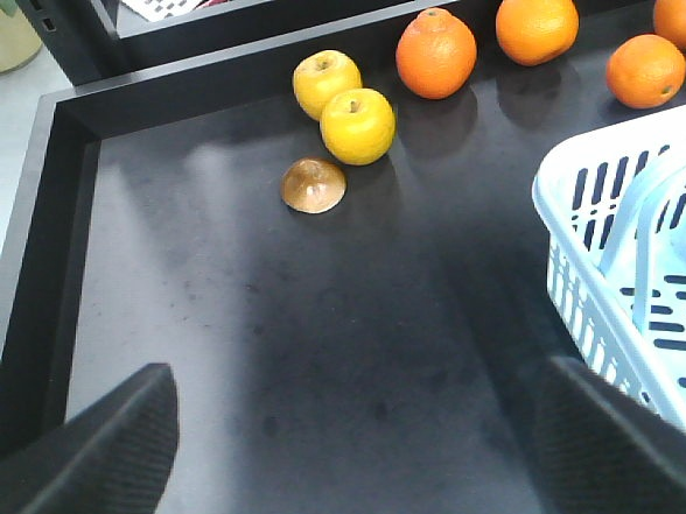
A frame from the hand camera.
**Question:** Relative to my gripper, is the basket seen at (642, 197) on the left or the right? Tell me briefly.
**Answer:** Measured against the claw, the basket seen at (642, 197) lies right.

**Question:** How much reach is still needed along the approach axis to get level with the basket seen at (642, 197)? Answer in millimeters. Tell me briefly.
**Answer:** The gripper's remaining advance to be level with the basket seen at (642, 197) is 187 mm.

